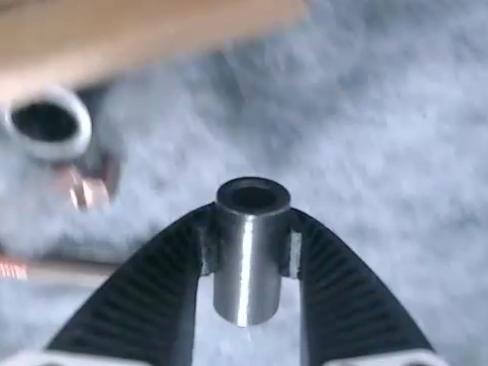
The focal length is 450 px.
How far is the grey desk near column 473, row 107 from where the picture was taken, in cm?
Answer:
The depth is 13.5 centimetres.
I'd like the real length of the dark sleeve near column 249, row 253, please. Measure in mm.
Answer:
Estimated 39 millimetres.
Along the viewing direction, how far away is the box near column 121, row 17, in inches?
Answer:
3.3 inches from the camera.
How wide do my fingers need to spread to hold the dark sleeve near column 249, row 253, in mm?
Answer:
I'd put it at 25 millimetres.
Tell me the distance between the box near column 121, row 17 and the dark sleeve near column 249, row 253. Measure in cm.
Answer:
Around 6.0 centimetres, point to point.
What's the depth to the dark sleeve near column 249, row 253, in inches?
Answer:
Looks like 4.4 inches.
